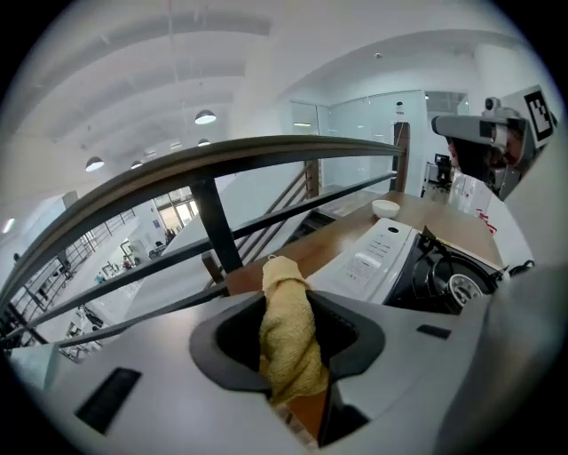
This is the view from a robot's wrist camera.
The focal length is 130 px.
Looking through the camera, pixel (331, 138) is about 41 cm away.
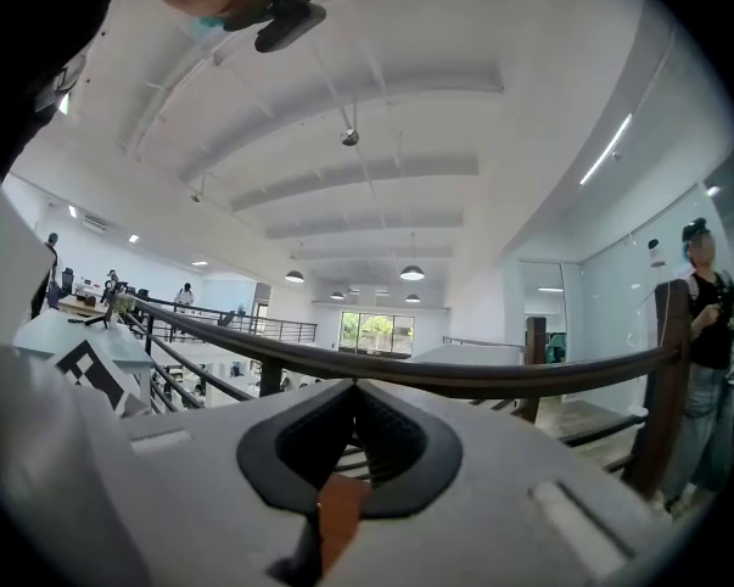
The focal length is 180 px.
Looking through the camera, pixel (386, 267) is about 572 cm away.
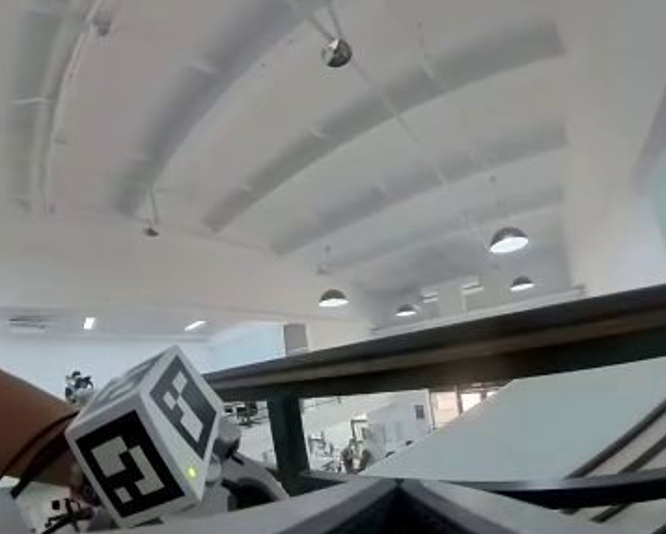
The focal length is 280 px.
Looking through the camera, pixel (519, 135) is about 320 cm away.
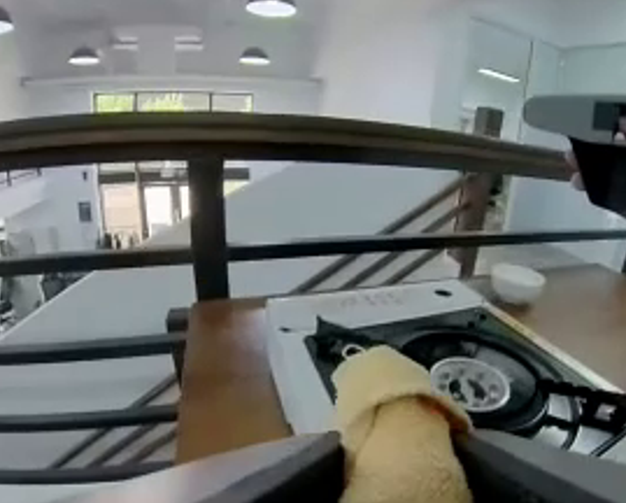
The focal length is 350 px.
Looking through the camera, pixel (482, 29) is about 303 cm away.
